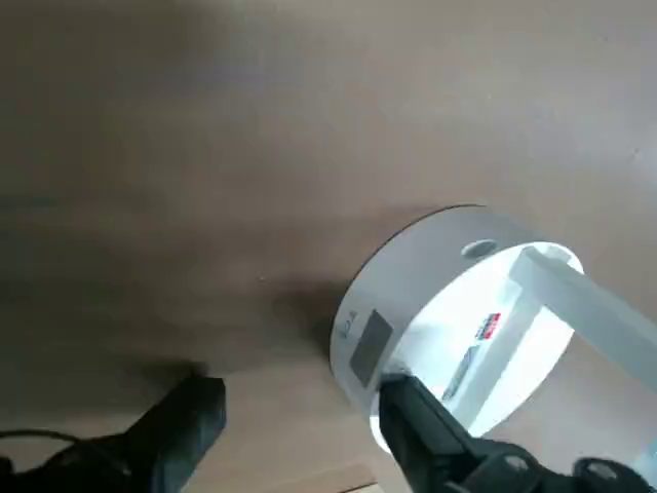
farther of point (270, 200) and point (541, 444) ... Point (541, 444).
more remote of point (54, 62) and point (231, 252) ... Point (231, 252).
depth order point (504, 44) vs point (539, 407) - farther ... Point (539, 407).
point (111, 290) camera depth ... 12.5 cm.
